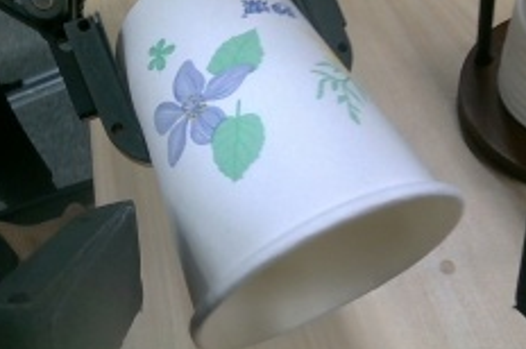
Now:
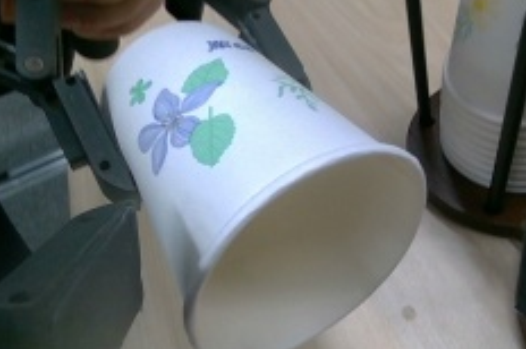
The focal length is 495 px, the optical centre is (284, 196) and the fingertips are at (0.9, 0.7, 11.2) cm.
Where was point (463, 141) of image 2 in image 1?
out of view
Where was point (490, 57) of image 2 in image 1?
out of view
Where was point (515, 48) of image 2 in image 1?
out of view
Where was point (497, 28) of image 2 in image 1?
out of view
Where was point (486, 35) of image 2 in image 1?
out of view
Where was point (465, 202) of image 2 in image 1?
[521, 154]
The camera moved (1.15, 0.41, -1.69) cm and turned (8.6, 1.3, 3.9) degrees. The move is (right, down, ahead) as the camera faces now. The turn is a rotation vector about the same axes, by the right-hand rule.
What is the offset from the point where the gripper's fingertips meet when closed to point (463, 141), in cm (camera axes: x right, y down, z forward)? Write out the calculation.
Match in image 1: out of view, so can't triangulate
Estimated depth ≈ 22.4 cm
Right of the camera = (x - centre x) * depth / focal length = (463 - 284) * 22.4 / 495 = 8.1 cm
Down from the camera = (y - centre y) * depth / focal length = (141 - 196) * 22.4 / 495 = -2.5 cm
Offset = (right, down, depth) - fingertips = (8.1, -2.5, 22.4) - (0.9, 0.7, 11.2) = (7.2, -3.2, 11.2) cm
If I closed now, would that point be between the fingertips? no
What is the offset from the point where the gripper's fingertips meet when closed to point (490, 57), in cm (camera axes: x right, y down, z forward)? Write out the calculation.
Match in image 1: out of view, so can't triangulate
Estimated depth ≈ 18.5 cm
Right of the camera = (x - centre x) * depth / focal length = (490 - 284) * 18.5 / 495 = 7.7 cm
Down from the camera = (y - centre y) * depth / focal length = (57 - 196) * 18.5 / 495 = -5.2 cm
Offset = (right, down, depth) - fingertips = (7.7, -5.2, 18.5) - (0.9, 0.7, 11.2) = (6.8, -5.9, 7.3) cm
If I closed now, would that point be between the fingertips? no
